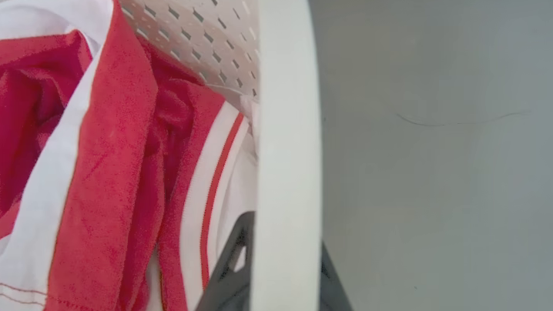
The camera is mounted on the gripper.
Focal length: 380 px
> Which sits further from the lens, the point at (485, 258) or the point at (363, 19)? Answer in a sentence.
The point at (363, 19) is deeper.
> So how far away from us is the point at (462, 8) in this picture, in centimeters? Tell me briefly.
Roughly 22.9 centimeters.
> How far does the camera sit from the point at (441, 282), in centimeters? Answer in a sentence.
I'd estimate 20.3 centimeters.
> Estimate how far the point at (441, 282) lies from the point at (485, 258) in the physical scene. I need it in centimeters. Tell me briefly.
roughly 2.7 centimeters
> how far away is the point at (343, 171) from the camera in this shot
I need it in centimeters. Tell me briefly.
Somewhere near 22.5 centimeters.
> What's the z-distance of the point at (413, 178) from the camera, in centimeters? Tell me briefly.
21.6 centimeters or so.
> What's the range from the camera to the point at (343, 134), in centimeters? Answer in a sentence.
It's about 23.0 centimeters away.
